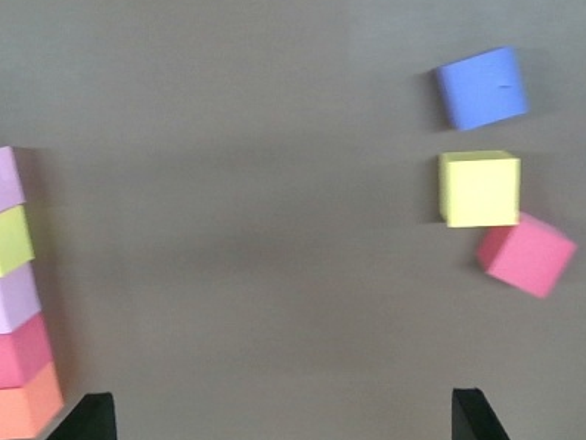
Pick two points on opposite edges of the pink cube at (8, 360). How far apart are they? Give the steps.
Real span ≈ 5.7 cm
Endpoints: (0, 334), (16, 385)
Span in pixels = sqrt((16 - 0)^2 + (385 - 334)^2) = 53 px
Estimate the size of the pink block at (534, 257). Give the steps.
Real span ≈ 7.9 cm
Endpoints: (486, 233), (562, 271)
Span in pixels = sqrt((562 - 486)^2 + (271 - 233)^2) = 85 px
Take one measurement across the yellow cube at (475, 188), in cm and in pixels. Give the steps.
Real span ≈ 7.0 cm
Endpoints: (440, 188), (518, 188)
Span in pixels = 518 - 440 = 78 px
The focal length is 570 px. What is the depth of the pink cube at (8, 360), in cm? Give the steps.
Distance = focal length * real span / span in pixels = 570 * 5.7 / 53 = 61.3 cm
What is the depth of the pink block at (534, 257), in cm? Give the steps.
Distance = focal length * real span / span in pixels = 570 * 7.9 / 85 = 53.0 cm
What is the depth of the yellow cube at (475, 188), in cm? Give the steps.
Distance = focal length * real span / span in pixels = 570 * 7.0 / 78 = 51.2 cm
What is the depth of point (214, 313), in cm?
62.7
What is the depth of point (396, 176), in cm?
57.9
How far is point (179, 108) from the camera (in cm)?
58.1
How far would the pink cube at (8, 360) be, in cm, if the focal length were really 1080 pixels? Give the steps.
Distance = focal length * real span / span in pixels = 1080 * 5.7 / 53 = 116.2 cm
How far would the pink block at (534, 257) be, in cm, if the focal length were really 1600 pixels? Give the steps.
Distance = focal length * real span / span in pixels = 1600 * 7.9 / 85 = 148.7 cm
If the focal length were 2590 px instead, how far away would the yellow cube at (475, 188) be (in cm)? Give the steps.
Distance = focal length * real span / span in pixels = 2590 * 7.0 / 78 = 232.4 cm
